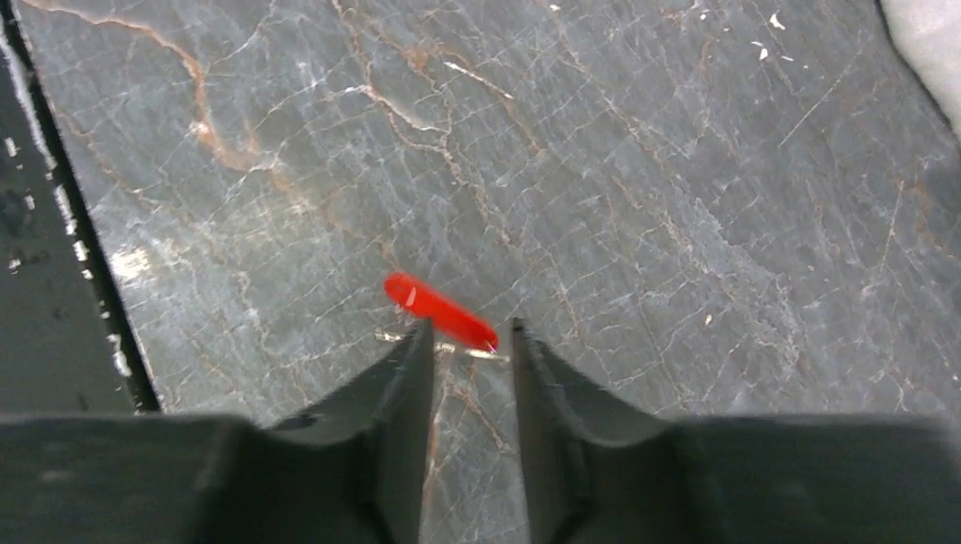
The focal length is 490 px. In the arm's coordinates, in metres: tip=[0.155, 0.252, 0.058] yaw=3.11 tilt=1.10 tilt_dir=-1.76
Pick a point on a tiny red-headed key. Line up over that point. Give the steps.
Tiny red-headed key: pixel (411, 294)
Spot straight below the gripper: (438, 338)
Offset right in the image ~ -0.012 m
Offset up in the image ~ 0.017 m
Image right, in the arm's axes = (cos(yaw), sin(yaw)) = (cos(3.11), sin(3.11)) = (-1.000, 0.032)
Image up, in the arm's axes = (-sin(yaw), cos(yaw)) = (-0.032, -1.000)
Move = offset right * image right + offset up * image up = -0.012 * (-1.000, 0.032) + 0.017 * (-0.032, -1.000) = (0.011, -0.017) m
Target = tip + move = (0.155, 0.252) + (0.011, -0.017) = (0.166, 0.235) m
Length of the move = sqrt(0.011**2 + (-0.017)**2) = 0.02025 m
Lined up before the move (within 0.02 m)? 0.02025 >= 0.02, so no
